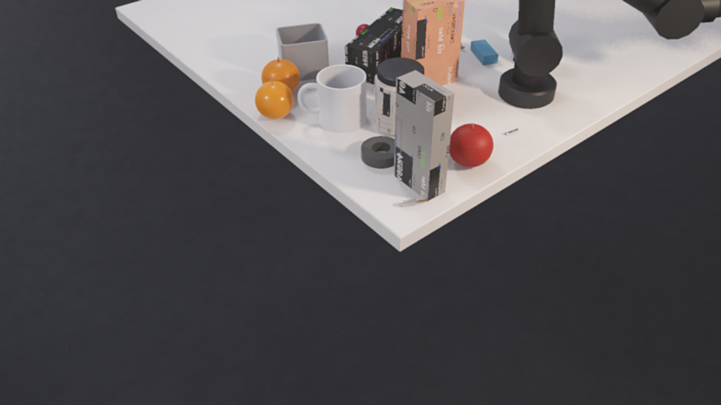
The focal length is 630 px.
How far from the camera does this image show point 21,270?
1966 mm

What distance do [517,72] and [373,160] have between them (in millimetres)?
346

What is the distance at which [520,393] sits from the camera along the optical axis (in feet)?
5.29

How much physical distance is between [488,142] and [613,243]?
1.19 metres

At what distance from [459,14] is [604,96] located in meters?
0.33

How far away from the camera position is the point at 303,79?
1280 millimetres

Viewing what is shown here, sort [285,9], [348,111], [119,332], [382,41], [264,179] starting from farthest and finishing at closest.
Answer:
[264,179] > [119,332] > [285,9] > [382,41] > [348,111]

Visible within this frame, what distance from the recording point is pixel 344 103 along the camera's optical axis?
43.15 inches

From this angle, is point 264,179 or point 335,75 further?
point 264,179

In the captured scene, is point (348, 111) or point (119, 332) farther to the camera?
point (119, 332)

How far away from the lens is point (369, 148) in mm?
1069

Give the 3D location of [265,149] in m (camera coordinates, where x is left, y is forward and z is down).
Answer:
(0.366, 2.433, -0.207)

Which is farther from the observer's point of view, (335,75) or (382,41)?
(382,41)

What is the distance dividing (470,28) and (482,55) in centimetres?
16.8

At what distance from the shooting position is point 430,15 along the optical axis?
1.15 meters

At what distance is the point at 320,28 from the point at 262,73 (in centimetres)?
17.4

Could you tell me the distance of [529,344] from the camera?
1725 mm

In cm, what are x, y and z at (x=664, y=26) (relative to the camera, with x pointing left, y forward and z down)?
(-53.2, 110.2, -30.8)

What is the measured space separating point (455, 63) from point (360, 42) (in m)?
0.19

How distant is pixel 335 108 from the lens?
1.10 metres

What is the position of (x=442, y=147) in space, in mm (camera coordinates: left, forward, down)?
(-123, 939, -82)

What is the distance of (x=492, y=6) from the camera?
1535 mm

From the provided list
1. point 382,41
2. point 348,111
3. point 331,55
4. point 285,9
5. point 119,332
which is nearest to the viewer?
point 348,111
